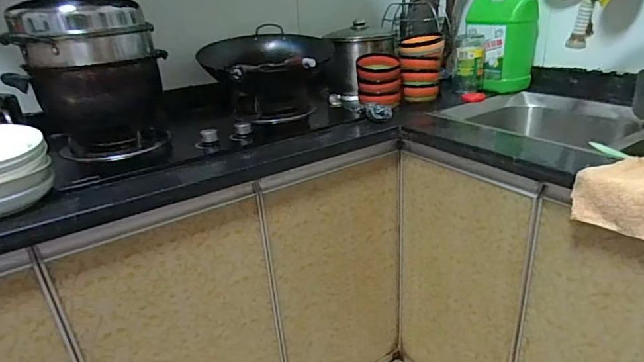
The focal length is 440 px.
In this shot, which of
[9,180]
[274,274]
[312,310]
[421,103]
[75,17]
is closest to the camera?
[9,180]

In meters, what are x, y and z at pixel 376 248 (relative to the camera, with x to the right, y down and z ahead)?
(0.151, 0.187, 1.197)

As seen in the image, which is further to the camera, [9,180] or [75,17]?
[75,17]

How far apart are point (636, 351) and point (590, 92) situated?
2.424 feet

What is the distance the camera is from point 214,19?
1.46 m

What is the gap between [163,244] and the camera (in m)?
0.85

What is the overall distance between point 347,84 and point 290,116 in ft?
0.83

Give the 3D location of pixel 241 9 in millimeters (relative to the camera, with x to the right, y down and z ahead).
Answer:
(-257, -554, 1471)

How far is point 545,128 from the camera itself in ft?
4.07

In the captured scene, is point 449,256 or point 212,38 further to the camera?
point 212,38

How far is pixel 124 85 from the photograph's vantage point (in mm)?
930

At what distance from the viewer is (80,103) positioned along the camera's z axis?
2.965 ft

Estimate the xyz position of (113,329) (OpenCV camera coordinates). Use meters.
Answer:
(-0.394, 0.283, 0.838)

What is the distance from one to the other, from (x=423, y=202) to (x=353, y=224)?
18.7 centimetres

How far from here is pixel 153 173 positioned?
2.802ft

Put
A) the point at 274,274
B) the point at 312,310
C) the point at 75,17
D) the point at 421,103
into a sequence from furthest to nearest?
the point at 421,103
the point at 312,310
the point at 274,274
the point at 75,17

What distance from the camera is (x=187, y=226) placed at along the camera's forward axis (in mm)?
876

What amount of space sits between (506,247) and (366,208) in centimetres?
35.8

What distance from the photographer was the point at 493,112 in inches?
47.91

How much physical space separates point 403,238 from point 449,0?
78.6 cm

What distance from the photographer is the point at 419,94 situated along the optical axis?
1.22 m

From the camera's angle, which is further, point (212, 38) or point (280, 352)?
point (212, 38)

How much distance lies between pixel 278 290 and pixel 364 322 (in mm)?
361
